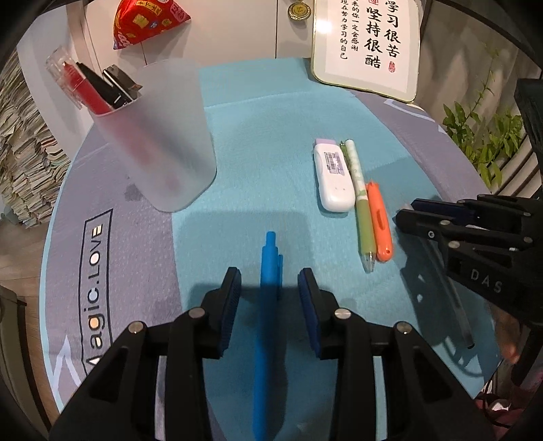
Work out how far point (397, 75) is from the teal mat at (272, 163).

28.9 cm

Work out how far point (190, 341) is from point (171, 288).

6.8 cm

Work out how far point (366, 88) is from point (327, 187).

24.9 cm

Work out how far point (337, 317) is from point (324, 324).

0.6 cm

